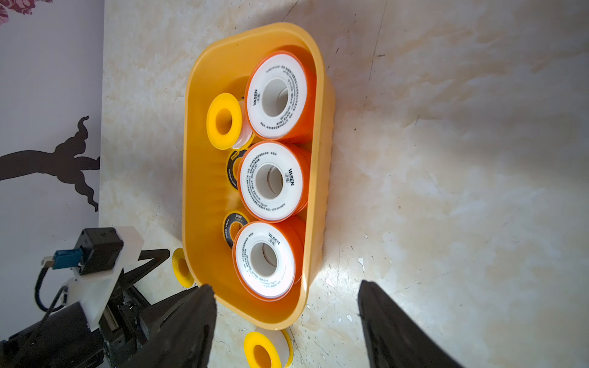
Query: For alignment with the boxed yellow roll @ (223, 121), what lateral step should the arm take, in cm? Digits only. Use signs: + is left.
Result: +7.8
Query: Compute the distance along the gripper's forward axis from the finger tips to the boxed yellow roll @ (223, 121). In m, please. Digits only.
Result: 0.181
